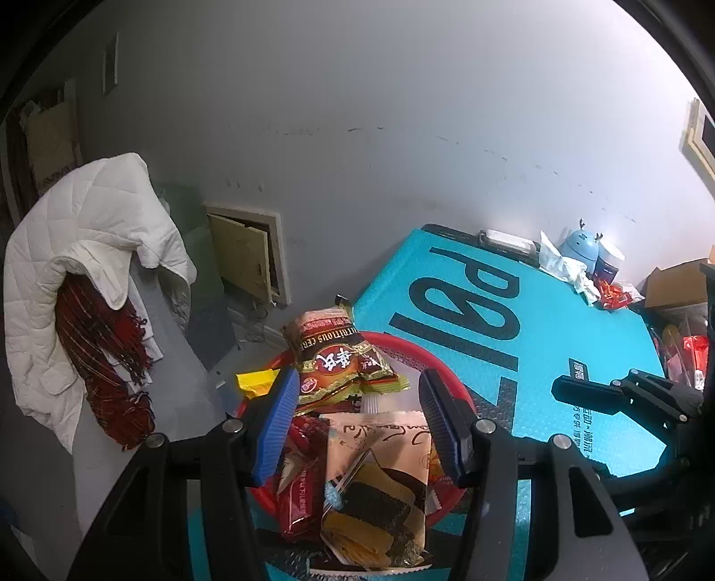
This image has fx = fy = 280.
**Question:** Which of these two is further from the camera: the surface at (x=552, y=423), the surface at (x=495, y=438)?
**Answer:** That would be the surface at (x=552, y=423).

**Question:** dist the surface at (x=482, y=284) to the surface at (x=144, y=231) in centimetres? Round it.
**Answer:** 56 cm

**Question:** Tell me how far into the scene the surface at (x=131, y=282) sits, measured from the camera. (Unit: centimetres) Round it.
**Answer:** I'd say 39 cm.

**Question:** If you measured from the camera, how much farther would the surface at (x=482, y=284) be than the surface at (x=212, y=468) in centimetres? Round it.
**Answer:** Estimated 35 cm.

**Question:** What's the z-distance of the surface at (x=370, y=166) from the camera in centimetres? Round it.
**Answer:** The camera is 58 cm from the surface at (x=370, y=166).

